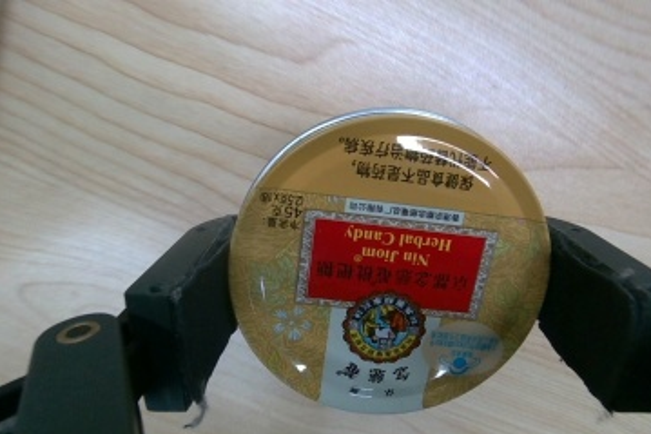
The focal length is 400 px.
Question: gripper aperture needed for the round candy tin? (in m) A rough figure will do.
Answer: 0.07

Question: how far away is the round candy tin from the camera in this shot
(in m) A rough figure will do.
Answer: 0.08

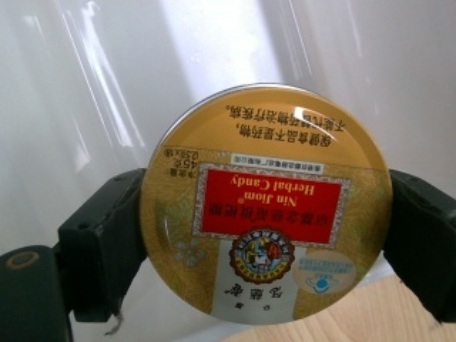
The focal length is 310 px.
Question: how far away is the round candy tin from the camera in this shot
(in m) A rough figure will do.
Answer: 0.08

